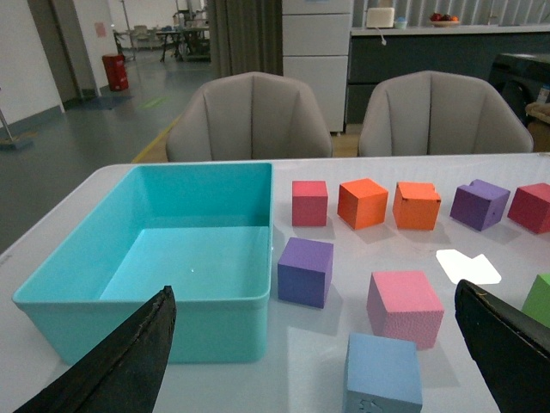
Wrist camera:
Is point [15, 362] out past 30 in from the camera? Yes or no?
no

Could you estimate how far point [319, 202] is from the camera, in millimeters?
571 mm

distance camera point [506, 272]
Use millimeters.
481 mm

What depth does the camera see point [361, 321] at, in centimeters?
40.9 cm

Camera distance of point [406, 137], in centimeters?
104.2 cm

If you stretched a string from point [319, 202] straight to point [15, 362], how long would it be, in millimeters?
447 mm

